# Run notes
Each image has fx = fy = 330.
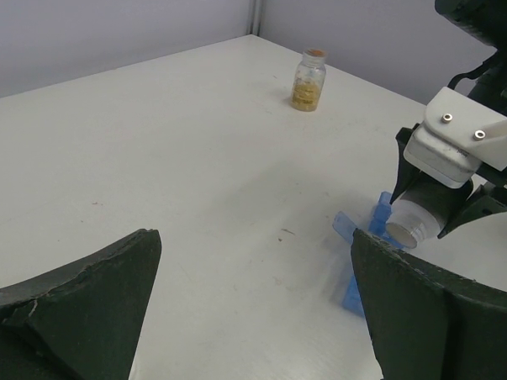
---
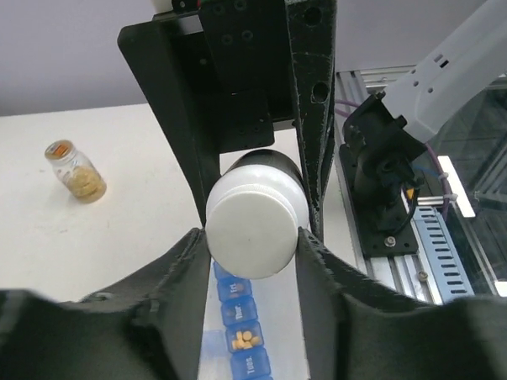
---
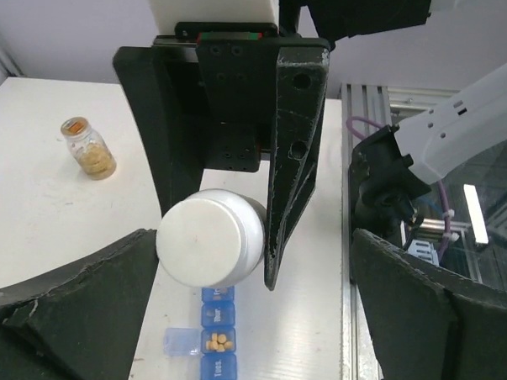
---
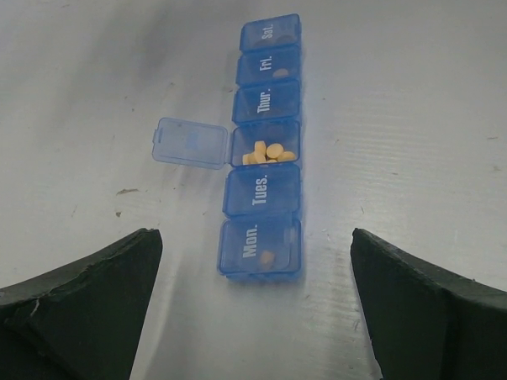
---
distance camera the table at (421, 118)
approx. 18.3 centimetres
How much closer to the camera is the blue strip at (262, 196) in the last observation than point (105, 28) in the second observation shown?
42.4 centimetres
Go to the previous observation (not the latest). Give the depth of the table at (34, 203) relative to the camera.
approx. 50.5 centimetres
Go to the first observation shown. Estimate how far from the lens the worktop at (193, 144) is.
approx. 47.1 centimetres
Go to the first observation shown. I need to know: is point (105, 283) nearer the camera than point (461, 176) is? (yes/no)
yes
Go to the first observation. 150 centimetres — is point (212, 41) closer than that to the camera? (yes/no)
yes
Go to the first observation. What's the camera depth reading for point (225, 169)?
approx. 43.8 centimetres
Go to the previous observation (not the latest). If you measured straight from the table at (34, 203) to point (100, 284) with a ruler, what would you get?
approx. 50.5 centimetres
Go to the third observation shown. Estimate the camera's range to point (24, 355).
approx. 6.4 centimetres
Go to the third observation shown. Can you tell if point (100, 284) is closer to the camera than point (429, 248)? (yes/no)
yes
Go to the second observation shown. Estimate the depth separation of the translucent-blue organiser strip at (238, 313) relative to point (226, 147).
approx. 14.4 centimetres
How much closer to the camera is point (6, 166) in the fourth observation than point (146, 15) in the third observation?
33.0 centimetres
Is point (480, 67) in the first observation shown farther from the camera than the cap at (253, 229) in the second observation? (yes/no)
yes
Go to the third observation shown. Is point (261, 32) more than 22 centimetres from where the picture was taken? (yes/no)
no
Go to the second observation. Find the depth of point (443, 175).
approx. 47.1 centimetres
